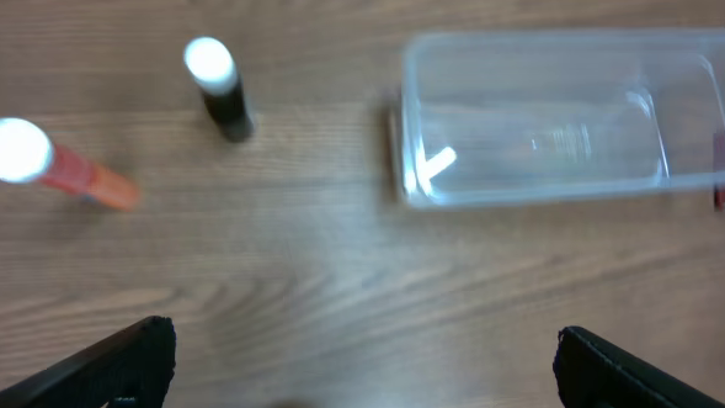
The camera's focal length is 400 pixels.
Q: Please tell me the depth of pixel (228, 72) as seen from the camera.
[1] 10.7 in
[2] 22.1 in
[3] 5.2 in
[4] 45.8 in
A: [1]
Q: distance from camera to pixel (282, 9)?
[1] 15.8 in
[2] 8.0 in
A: [1]
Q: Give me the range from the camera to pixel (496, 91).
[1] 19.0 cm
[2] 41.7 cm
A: [2]
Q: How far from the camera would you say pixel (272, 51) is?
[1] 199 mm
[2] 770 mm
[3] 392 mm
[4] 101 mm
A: [3]
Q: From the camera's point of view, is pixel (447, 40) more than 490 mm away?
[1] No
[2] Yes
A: [1]
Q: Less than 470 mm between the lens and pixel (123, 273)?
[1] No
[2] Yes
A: [2]
